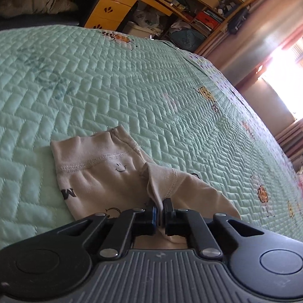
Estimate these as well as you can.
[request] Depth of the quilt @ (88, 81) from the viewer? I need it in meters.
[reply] 0.222
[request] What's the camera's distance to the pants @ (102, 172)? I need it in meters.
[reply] 0.149
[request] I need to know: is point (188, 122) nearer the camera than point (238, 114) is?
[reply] yep
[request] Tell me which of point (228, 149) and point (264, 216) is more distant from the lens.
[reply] point (228, 149)
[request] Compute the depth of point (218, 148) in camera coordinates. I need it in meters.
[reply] 0.359
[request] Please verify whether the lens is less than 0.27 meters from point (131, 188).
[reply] yep
